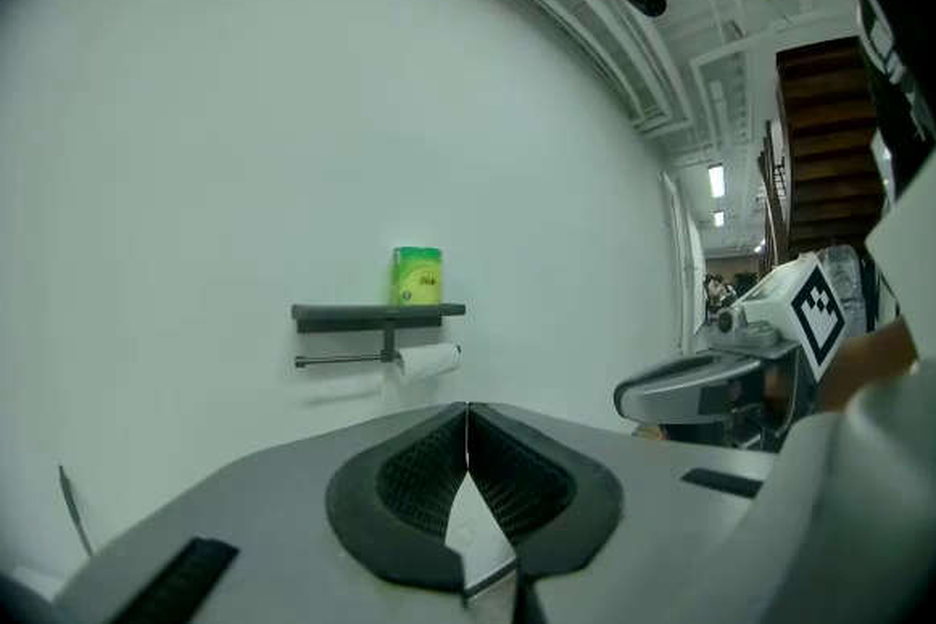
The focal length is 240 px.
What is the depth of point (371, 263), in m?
0.441
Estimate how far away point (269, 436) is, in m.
0.314
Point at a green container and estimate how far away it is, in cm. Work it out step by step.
Position in the image: (416, 266)
Edges: (418, 247), (418, 303)
Size in pixels = 303 - 247 = 56 px
Physical size: about 9.6 cm
Depth = focal length * physical size / size in pixels = 240 * 9.6 / 56 = 41.1 cm
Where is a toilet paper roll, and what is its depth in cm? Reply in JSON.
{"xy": [422, 361], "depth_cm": 38.7}
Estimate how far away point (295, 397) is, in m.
0.349
